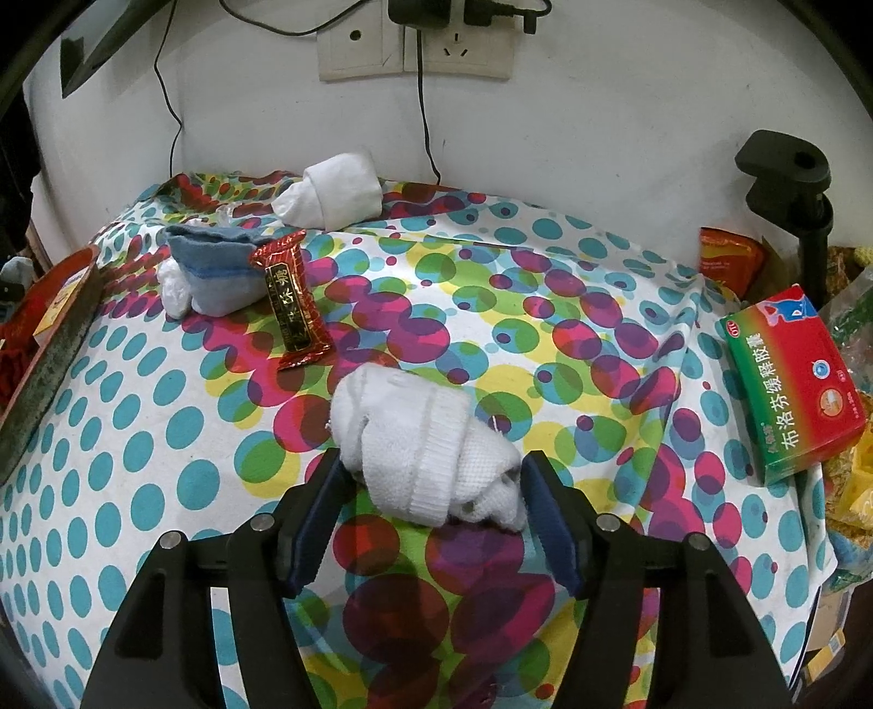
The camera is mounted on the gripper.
In this photo, of the counter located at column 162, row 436 and the white sock, the more distant one is the counter.
The white sock is approximately 4.4 centimeters in width.
The estimate for the length of the white sock is 6.6 centimeters.
